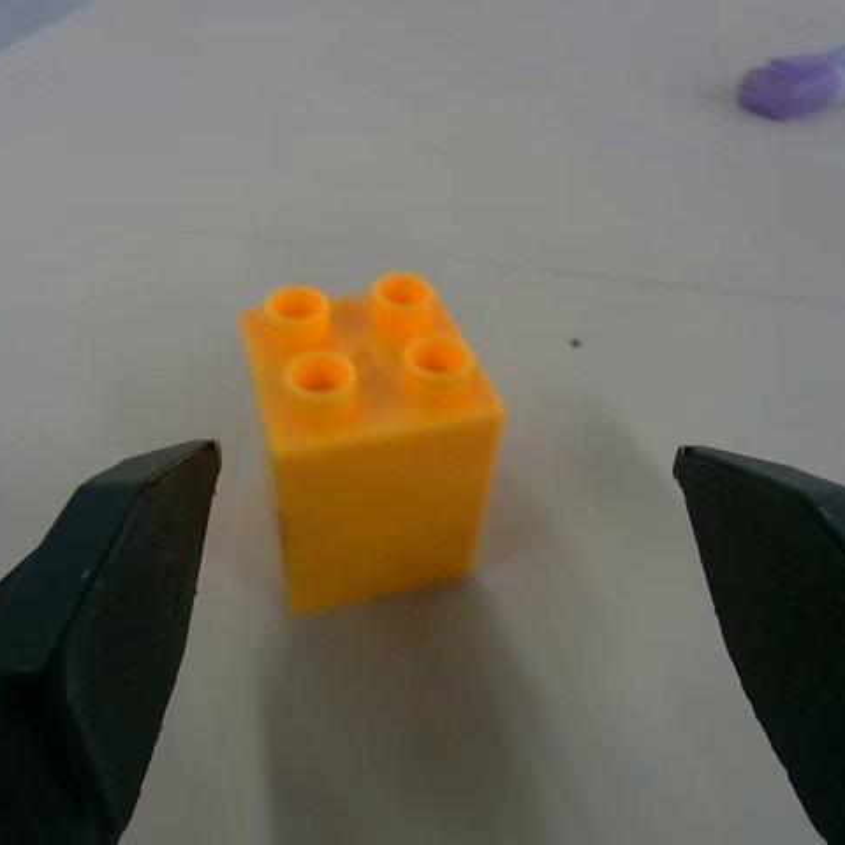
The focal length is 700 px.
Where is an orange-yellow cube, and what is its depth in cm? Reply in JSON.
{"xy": [374, 432], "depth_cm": 9.7}
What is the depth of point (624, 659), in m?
0.11
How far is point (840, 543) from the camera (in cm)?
6.7
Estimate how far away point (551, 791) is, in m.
0.10
